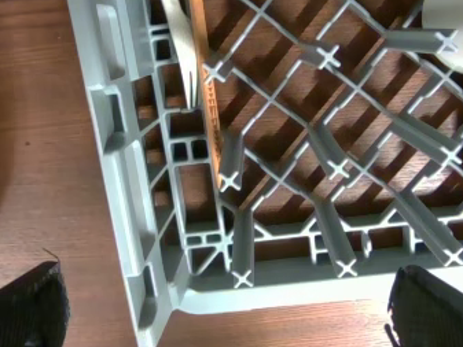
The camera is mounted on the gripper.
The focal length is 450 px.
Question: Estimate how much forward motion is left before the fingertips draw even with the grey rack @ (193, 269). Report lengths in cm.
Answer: The grey rack @ (193, 269) is 17.2 cm ahead.

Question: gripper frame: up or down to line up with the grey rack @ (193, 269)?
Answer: The gripper should go down.

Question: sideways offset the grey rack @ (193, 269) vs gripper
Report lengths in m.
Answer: Estimate: 0.027 m to the left.

